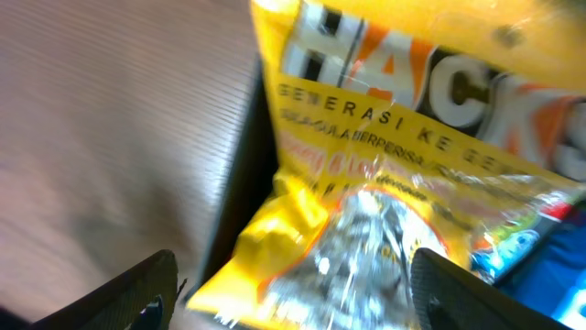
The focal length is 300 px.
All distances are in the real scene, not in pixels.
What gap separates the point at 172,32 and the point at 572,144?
0.680ft

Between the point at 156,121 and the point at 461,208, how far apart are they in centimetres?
19.0

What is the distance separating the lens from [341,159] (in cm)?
12.2

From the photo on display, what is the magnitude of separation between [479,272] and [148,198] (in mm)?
222

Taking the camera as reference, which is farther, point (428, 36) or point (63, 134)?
point (63, 134)

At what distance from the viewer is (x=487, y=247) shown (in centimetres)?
14.1

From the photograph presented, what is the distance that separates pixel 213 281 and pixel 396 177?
0.09 meters

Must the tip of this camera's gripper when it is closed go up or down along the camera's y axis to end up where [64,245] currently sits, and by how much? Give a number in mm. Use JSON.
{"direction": "down", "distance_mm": 42}

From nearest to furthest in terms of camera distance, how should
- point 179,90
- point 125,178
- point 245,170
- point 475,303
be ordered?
point 475,303
point 245,170
point 179,90
point 125,178

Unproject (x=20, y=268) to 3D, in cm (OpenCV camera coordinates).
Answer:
(-28.2, 10.9, 30.8)

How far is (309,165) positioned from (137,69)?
5.71 inches

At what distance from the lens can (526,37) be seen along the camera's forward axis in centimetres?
12.9

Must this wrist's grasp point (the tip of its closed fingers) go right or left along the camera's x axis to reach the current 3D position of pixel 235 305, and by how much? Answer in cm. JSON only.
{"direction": "left", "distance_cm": 2.1}

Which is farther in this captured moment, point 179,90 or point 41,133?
point 41,133

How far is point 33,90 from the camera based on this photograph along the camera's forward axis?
8.82 inches

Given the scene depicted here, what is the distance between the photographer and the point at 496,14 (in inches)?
5.15

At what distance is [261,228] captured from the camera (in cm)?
12.1

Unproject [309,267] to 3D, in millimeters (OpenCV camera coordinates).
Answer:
(8, 41, 118)

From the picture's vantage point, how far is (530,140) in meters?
0.12

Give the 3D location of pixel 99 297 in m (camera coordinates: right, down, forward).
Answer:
(-0.041, 0.029, 0.063)

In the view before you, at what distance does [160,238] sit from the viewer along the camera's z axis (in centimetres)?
24.0

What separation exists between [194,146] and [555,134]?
0.19 m

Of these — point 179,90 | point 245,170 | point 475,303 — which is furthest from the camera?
point 179,90

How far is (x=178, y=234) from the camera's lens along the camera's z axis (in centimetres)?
23.3

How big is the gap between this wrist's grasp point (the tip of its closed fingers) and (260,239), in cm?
2.8

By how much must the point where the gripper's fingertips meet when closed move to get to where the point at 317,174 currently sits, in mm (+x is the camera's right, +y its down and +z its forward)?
(11, -30, 28)

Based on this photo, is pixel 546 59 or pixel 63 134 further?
pixel 63 134
